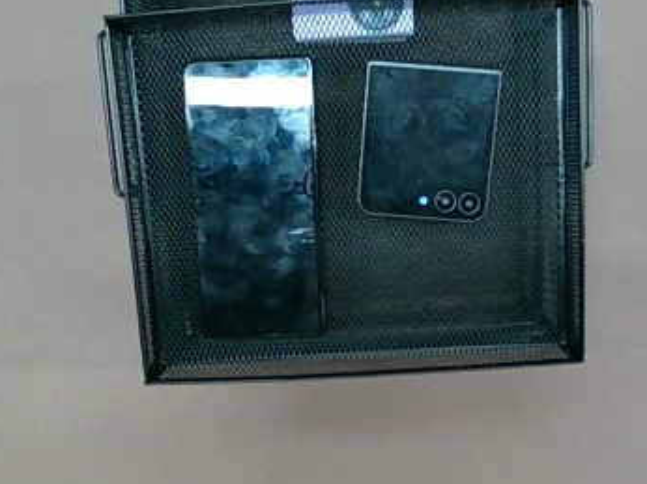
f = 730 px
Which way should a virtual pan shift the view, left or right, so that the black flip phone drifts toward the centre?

Right.

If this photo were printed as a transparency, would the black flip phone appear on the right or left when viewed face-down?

Left.

